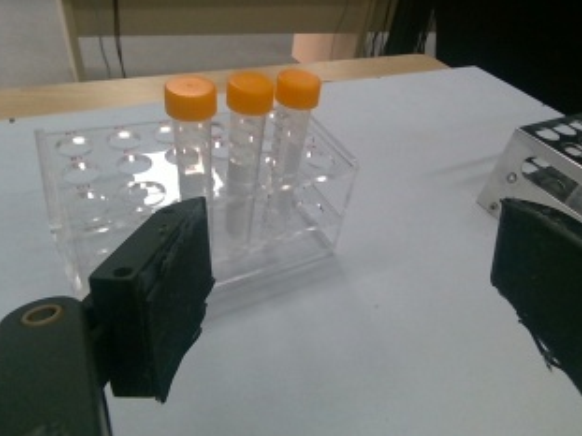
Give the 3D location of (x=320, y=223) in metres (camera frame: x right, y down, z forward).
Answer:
(0.019, 0.004, 0.252)

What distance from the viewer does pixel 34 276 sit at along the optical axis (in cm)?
23.5

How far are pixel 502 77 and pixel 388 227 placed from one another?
1.168m

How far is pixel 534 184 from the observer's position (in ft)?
0.965

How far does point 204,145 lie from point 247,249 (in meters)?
0.082

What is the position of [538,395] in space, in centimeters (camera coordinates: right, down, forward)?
(13.5, 9.7, 21.5)

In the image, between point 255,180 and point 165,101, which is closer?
point 165,101

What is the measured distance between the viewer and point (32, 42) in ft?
6.799

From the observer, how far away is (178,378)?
7.89 inches

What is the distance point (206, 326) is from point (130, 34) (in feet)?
4.738

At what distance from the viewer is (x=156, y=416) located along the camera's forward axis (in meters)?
0.186

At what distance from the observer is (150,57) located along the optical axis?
6.959 feet

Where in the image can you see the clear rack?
[101,199]

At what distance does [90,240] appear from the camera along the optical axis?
0.186 m

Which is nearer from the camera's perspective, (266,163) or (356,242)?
(266,163)

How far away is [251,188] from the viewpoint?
20.9cm

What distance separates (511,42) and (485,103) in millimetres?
843

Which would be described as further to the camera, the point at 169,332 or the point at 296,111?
the point at 296,111
